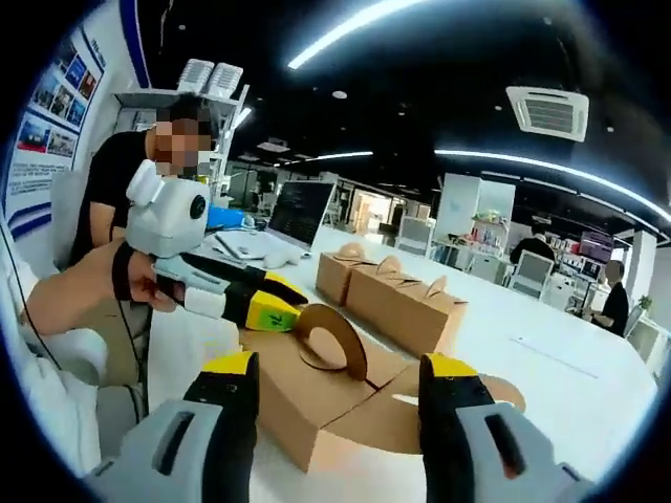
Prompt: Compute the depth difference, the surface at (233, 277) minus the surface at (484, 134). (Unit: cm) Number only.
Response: -232.2

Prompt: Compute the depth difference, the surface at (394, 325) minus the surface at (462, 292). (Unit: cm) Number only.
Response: -32.1

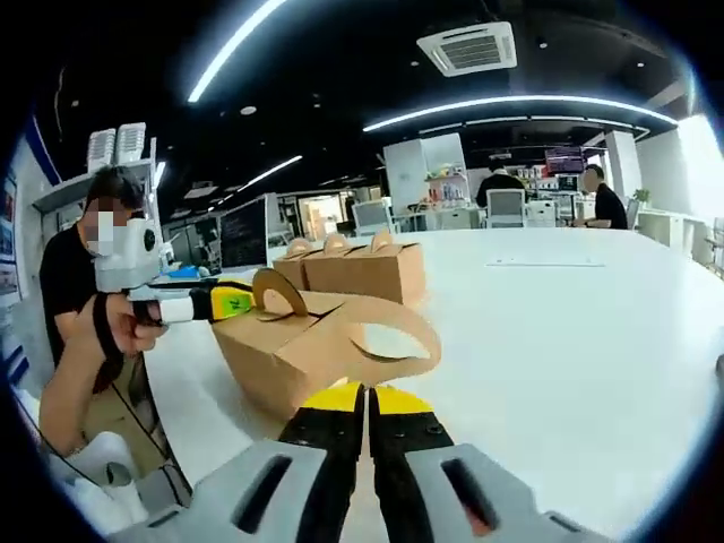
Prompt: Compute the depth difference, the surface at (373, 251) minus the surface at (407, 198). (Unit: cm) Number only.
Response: -470.5

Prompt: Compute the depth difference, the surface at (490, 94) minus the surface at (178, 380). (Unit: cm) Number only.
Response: 233.5

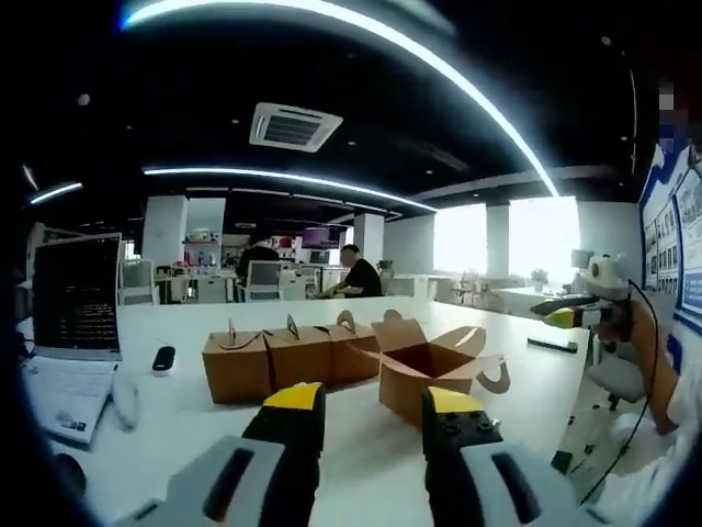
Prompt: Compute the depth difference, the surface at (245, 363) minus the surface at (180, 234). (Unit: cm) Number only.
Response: -326.1

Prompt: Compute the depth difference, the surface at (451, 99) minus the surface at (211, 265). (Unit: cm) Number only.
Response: -136.2

